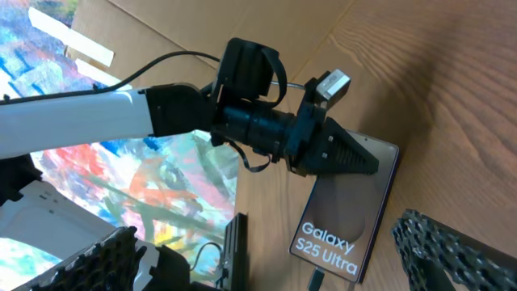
Question: How far sideways must you move the gripper to be aligned with the phone at 333,242 (m)? Reply in plain English.
Answer: Close to 0.084 m to the right.

Question: Using the camera on the wrist, should the hand be nudged up or down to point right at the phone at 333,242? Reply in plain English.
Answer: Down.

